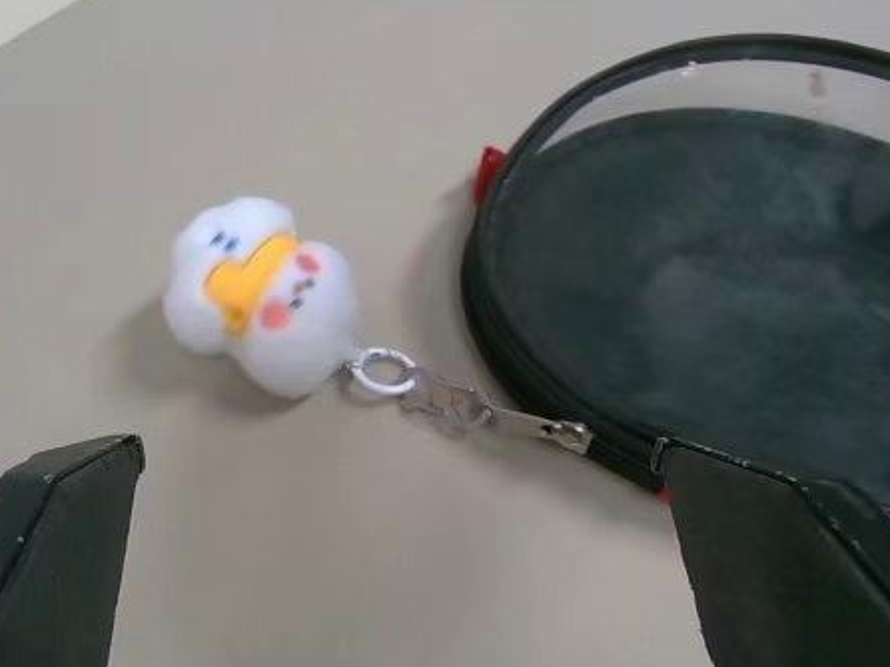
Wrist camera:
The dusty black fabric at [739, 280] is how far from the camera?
Roughly 23.3 centimeters from the viewpoint.
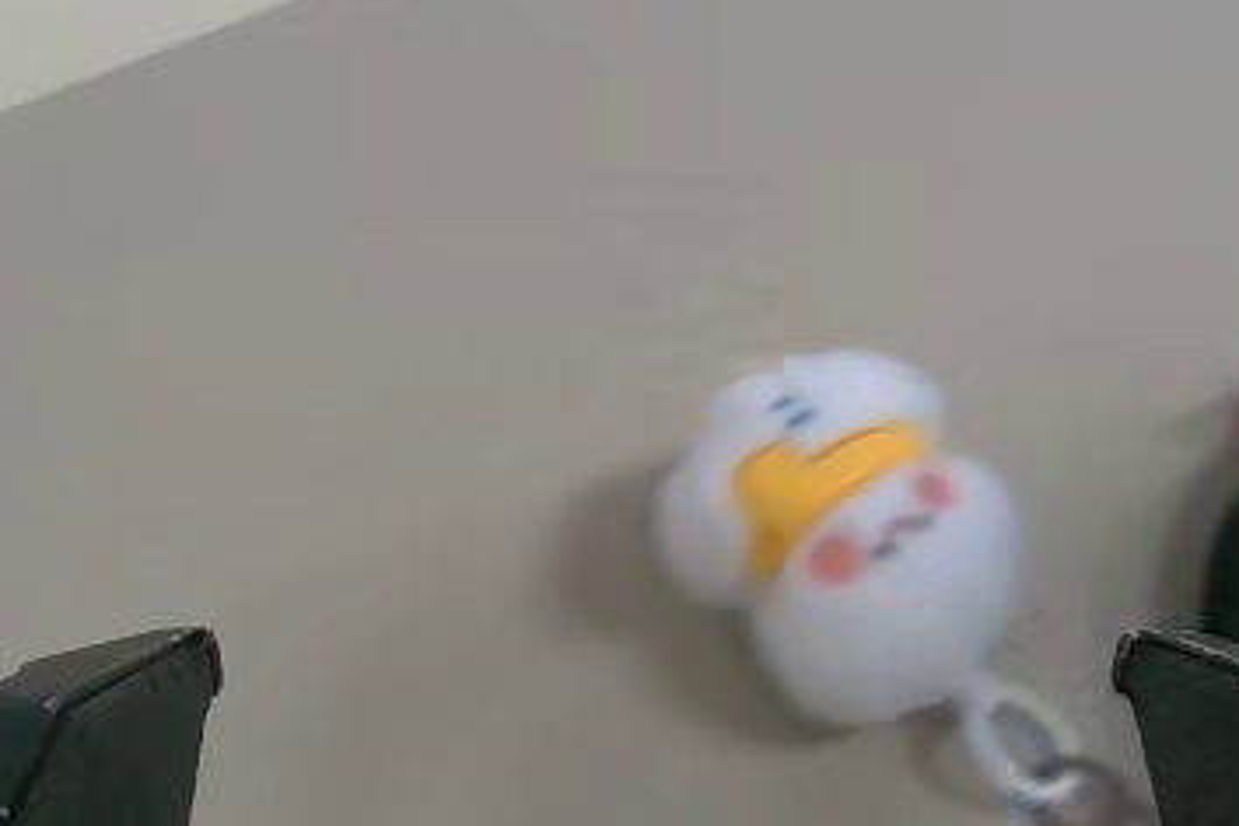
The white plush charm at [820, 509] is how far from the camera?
Roughly 22.3 centimeters from the viewpoint.
